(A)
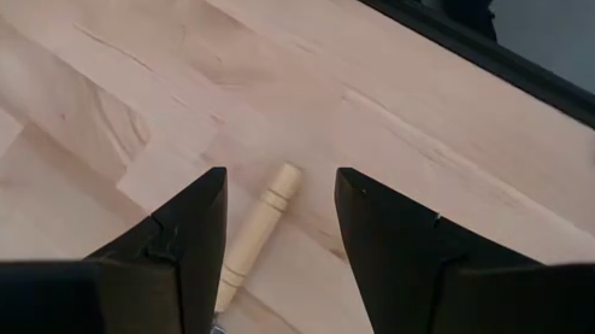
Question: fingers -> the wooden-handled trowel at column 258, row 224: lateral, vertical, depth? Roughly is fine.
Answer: left 5 millimeters, down 77 millimeters and forward 93 millimeters

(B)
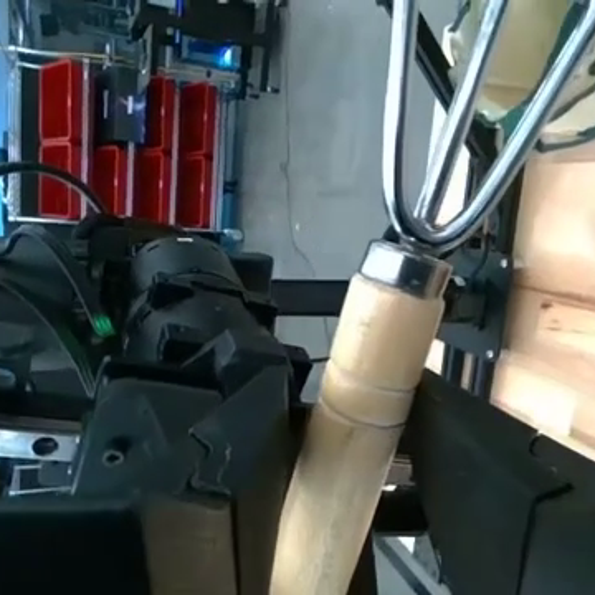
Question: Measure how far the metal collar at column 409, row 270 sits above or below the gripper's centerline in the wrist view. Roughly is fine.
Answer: up 29 millimeters

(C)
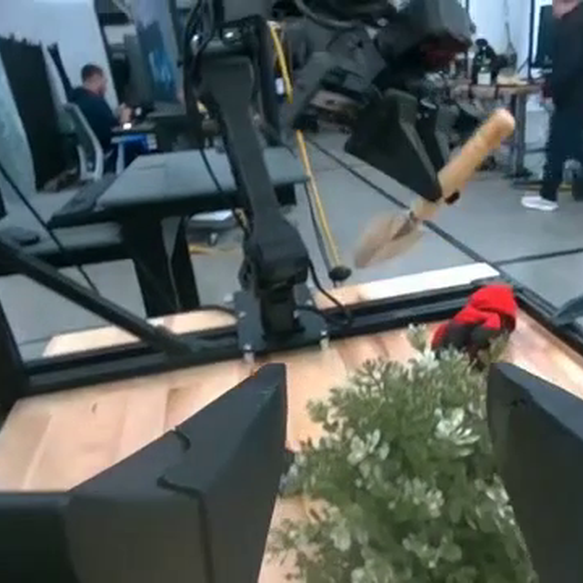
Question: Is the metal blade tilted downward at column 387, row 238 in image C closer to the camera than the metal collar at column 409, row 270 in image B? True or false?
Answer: false

